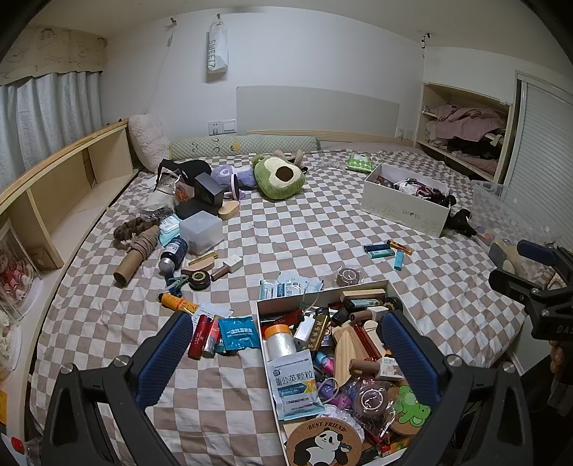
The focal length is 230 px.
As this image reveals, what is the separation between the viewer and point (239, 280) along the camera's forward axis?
0.49 meters

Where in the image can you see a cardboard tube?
(134,258)

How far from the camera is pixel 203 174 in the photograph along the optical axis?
67.9 cm

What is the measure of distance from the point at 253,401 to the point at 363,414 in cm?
15.8

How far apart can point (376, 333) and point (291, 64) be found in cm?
142.5

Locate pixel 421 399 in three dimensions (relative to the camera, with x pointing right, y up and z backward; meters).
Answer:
(0.054, -0.065, -0.060)

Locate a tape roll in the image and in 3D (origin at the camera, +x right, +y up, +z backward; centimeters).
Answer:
(348, 277), at (13.2, -9.3, -46.5)

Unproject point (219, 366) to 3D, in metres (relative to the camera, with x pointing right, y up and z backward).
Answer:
(-0.106, -0.209, -0.304)

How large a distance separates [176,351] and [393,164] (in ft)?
4.58

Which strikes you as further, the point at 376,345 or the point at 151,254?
the point at 151,254

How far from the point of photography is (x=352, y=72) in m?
1.18

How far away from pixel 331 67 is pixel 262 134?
25.32 inches

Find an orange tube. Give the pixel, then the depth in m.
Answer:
(174, 301), 0.395 m

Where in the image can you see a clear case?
(200, 233)

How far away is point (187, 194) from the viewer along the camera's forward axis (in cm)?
71.4

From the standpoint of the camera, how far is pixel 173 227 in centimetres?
59.8

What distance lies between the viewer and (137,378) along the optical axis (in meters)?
0.06

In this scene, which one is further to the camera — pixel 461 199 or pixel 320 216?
pixel 461 199

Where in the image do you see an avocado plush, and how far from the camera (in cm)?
(278, 177), 77.6 cm

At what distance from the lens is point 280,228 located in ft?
2.17

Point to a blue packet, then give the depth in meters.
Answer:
(238, 332), 0.347 meters

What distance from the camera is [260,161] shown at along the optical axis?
0.81 meters

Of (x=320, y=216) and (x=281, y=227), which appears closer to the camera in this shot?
(x=281, y=227)
